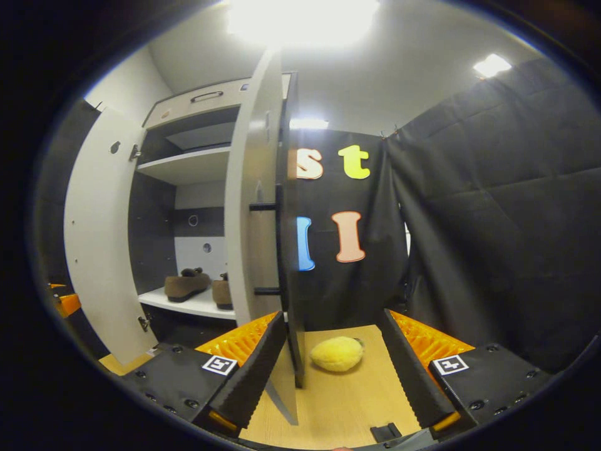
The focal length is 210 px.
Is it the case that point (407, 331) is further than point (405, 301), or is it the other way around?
point (405, 301)

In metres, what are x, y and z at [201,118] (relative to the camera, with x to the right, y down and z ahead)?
(-0.351, -0.399, 0.523)

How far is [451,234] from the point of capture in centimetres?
66.4

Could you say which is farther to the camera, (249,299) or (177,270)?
(177,270)

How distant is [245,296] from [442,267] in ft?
2.811

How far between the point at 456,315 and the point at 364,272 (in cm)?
58.1

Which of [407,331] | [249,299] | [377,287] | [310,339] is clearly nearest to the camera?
[407,331]

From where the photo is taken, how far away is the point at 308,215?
3.619 feet

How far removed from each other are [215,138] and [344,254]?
91.0 centimetres

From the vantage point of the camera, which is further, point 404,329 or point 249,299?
point 249,299

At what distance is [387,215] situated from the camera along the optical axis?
3.515 ft

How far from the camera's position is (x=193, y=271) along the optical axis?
56.3 cm

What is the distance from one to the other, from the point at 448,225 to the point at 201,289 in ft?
3.218

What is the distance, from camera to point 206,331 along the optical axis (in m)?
0.582

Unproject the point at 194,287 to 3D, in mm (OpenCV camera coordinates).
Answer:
(-334, 206, 527)

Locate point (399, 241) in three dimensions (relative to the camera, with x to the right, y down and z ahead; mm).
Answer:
(540, 100, 1004)

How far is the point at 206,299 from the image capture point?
1.664 ft

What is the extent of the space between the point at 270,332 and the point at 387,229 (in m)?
1.069

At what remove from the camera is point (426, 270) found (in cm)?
78.7

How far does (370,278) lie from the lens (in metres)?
1.034

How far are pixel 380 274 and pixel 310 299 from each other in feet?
1.394

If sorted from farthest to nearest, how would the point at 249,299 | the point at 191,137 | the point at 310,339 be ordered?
1. the point at 310,339
2. the point at 191,137
3. the point at 249,299

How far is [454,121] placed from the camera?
1.874ft
